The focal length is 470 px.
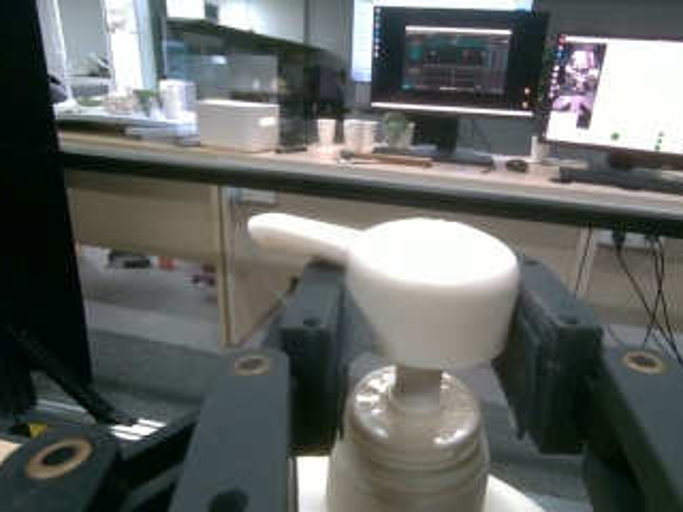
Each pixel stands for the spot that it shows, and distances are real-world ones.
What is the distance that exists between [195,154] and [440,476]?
1526 mm

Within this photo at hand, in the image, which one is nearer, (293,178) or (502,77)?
(293,178)

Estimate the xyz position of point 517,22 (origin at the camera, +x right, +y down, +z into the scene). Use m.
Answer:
(0.592, -0.787, 1.509)

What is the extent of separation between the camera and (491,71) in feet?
5.185

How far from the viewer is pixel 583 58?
55.95 inches

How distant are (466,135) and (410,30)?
1.485 ft

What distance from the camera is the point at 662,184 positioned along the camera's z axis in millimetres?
1350

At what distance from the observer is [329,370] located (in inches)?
3.02

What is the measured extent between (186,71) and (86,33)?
92.7 cm

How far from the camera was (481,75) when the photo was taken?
1595 mm

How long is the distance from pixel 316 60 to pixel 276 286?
319.9 cm

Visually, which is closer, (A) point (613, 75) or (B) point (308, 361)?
(B) point (308, 361)

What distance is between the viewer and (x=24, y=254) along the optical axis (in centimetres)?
126.9

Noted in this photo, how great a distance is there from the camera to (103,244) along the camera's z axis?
1799mm

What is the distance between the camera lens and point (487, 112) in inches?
64.46

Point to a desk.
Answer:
[440, 176]

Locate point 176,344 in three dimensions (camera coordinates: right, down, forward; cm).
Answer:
(-61.6, 33.3, 179.6)

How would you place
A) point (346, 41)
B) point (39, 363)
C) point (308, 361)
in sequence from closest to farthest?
point (308, 361) < point (39, 363) < point (346, 41)
